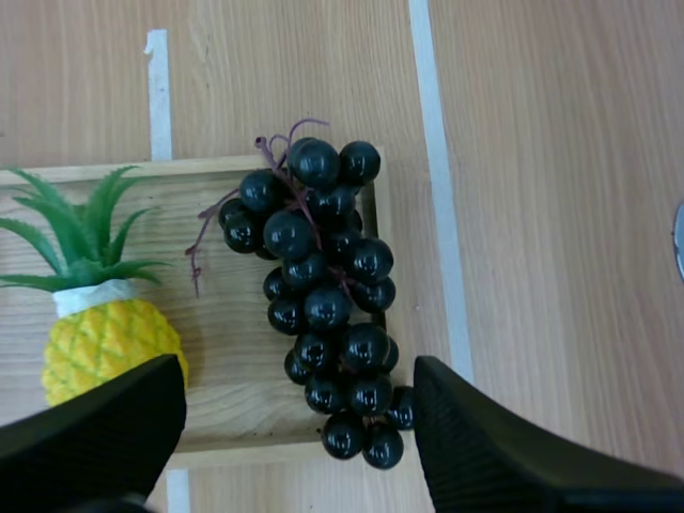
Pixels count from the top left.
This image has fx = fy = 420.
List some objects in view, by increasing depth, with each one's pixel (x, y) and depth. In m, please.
- yellow toy pineapple: [103, 331], 0.175 m
- black grape bunch: [296, 267], 0.188 m
- wooden tray: [243, 406], 0.226 m

